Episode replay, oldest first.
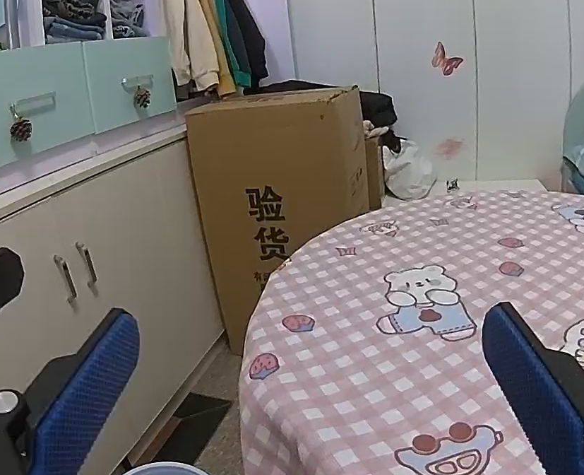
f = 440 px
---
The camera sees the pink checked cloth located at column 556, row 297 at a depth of 350 millimetres.
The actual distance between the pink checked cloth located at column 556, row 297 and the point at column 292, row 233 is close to 873 millimetres.
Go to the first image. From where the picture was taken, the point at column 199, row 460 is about 1027 millimetres away.
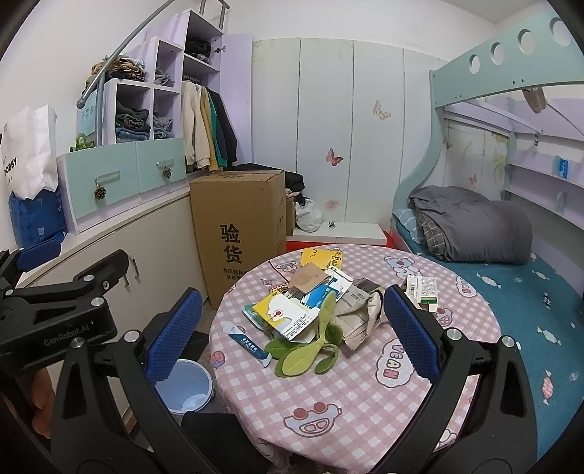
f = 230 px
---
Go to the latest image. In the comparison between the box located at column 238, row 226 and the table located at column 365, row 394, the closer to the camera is the table.
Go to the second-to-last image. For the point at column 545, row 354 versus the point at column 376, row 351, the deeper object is the point at column 376, row 351.
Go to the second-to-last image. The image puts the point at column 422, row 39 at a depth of 1477 millimetres.
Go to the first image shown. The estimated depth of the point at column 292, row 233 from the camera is 1185 millimetres.
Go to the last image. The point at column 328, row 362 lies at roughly 264 millimetres from the camera.
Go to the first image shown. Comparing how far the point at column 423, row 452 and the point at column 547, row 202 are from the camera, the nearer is the point at column 423, row 452.
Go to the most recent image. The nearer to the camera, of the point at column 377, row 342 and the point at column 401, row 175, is the point at column 377, row 342.
